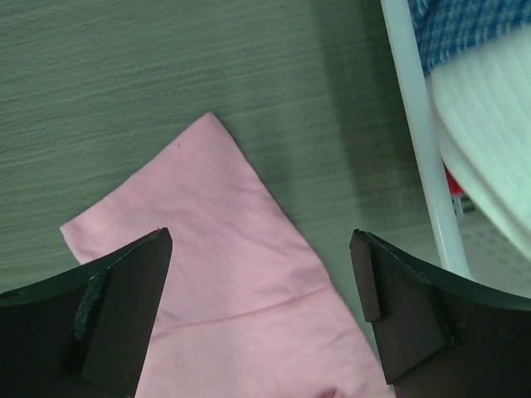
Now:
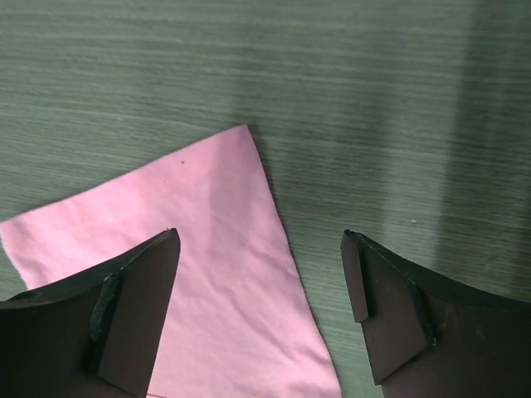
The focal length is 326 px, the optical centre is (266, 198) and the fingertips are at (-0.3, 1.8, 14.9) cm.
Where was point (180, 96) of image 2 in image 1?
[167, 109]
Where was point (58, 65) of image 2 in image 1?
[83, 114]
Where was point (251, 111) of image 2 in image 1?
[215, 105]
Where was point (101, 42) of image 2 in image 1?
[109, 92]
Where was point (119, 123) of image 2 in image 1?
[131, 138]
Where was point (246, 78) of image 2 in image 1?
[206, 86]
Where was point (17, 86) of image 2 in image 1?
[56, 135]
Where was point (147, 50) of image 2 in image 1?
[139, 88]
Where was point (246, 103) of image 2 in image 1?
[210, 100]
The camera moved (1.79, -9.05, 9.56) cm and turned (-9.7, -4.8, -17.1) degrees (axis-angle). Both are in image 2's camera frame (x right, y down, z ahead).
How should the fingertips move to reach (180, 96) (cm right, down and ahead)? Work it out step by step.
Match in image 1: (167, 109)
Lens distortion: small
With the camera's turn undone = (167, 109) rotated by (9.7, 4.8, 17.1) degrees = (230, 26)
Parallax in y = 26 − 96 = -70 px
Pixels from centre = 26 − 198 = -172 px
Depth = (focal length × move down − pixels from centre × move ahead) ÷ parallax = (326 × (-9.05) − (-172) × 9.56) ÷ (-70) = (-2950.3 − (-1644.32)) ÷ (-70) = -1305.98 ÷ (-70) = 18.7 cm
Right of the camera = (x − centre x) × depth ÷ focal length = (180 − 266) × 18.7 ÷ 326 = -4.9 cm
Down from the camera = (y − centre y) × depth ÷ focal length = (96 − 198) × 18.7 ÷ 326 = -5.9 cm
From the fingertips = (right, down, depth) − fingertips = (-4.9, -5.9, 18.7) − (-0.3, 1.8, 14.9) = (-4.6, -7.7, 3.8) cm
Between the fingers? no
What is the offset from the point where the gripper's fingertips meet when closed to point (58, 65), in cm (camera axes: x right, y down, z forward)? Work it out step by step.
Match in image 1: (83, 114)
Lens distortion: small
With the camera's turn undone = (83, 114) rotated by (9.7, 4.8, 17.1) degrees = (147, 8)
Parallax in x = 147 − 58 = 89 px
Pixels from centre = 147 − 266 = -119 px
Depth = (focal length × move right − pixels from centre × move ahead) ÷ parallax = (326 × 1.79 − (-119) × 9.56) ÷ 89 = (583.54 − (-1137.64)) ÷ 89 = 1721.18 ÷ 89 = 19.3 cm
Right of the camera ≈ -12.5 cm
Down from the camera ≈ -8.0 cm
From the fingertips = (right, down, depth) − fingertips = (-12.5, -8.0, 19.3) − (-0.3, 1.8, 14.9) = (-12.2, -9.8, 4.4) cm
Between the fingers? no
